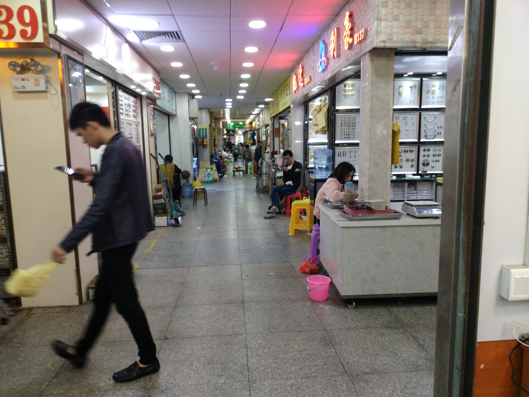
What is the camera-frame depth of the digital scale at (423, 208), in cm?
355.2
